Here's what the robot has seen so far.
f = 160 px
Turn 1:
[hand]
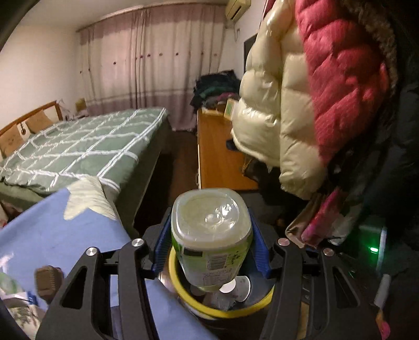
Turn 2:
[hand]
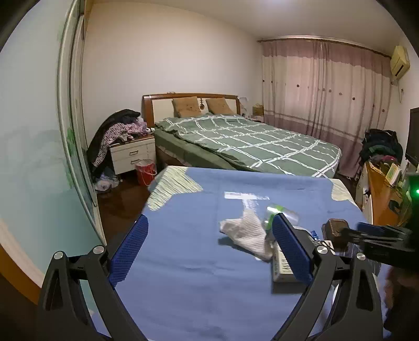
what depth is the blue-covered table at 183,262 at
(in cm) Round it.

Roughly 24 centimeters from the viewpoint.

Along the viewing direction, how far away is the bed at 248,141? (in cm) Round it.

The depth is 161 centimeters.

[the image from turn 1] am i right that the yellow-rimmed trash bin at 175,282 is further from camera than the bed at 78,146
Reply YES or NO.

NO

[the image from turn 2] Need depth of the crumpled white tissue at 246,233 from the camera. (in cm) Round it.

It's 28 centimeters away.

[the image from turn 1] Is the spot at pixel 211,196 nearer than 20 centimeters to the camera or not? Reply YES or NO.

YES

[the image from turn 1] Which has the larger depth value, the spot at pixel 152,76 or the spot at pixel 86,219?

The spot at pixel 152,76 is the farther one.

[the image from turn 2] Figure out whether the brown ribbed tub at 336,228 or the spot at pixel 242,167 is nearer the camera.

the brown ribbed tub at 336,228

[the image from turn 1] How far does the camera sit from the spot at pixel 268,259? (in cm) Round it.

Approximately 7 centimeters.

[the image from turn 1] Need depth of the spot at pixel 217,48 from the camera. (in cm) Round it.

Somewhere near 227 centimeters.

